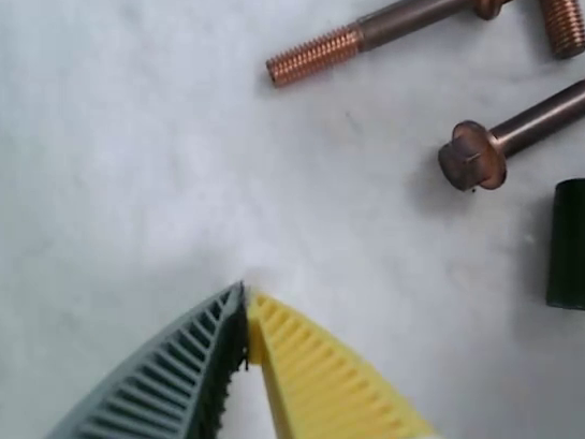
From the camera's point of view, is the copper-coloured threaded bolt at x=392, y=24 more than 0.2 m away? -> No.
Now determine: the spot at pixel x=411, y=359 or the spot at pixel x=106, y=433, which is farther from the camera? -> spot at pixel x=411, y=359
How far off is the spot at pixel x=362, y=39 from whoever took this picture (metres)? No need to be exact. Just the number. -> 0.14
